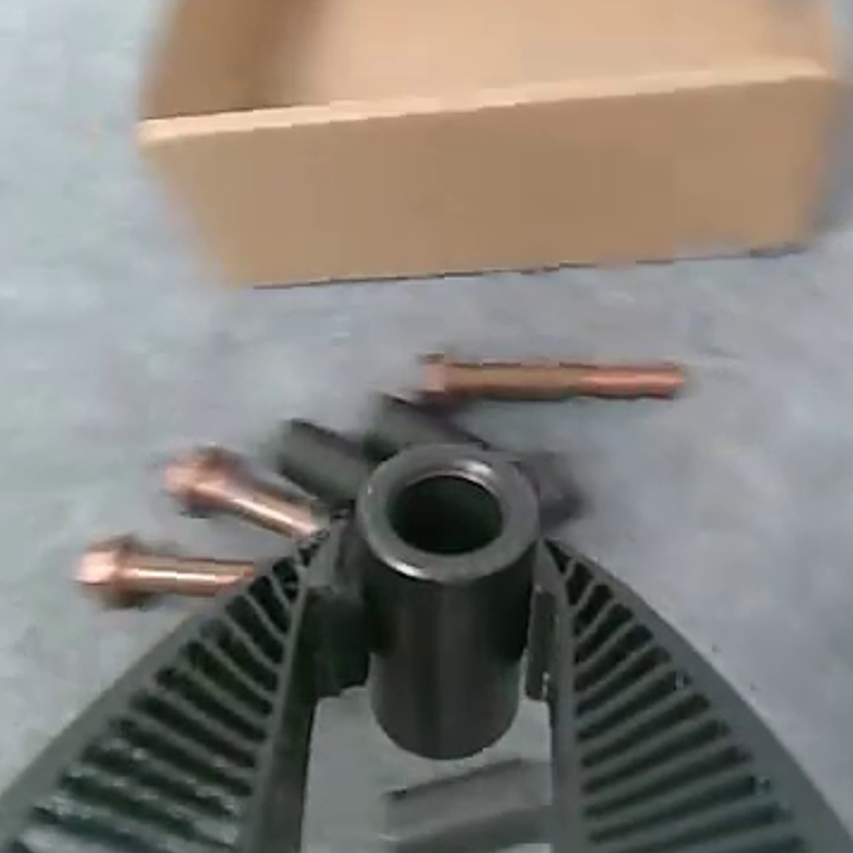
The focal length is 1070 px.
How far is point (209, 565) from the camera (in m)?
0.283
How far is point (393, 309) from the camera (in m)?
0.334
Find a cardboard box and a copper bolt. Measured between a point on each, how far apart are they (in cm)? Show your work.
Cardboard box: at (474, 39), depth ≈ 39.8 cm
Copper bolt: at (209, 481), depth ≈ 29.2 cm
Difference across the image ≈ 16.9 cm
Depth difference = 39.8 - 29.2 = 10.6 cm
Distance = √(difference across the image² + depth difference²) = √(16.9² + 10.6²) = 19.9 cm
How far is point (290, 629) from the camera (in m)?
0.109
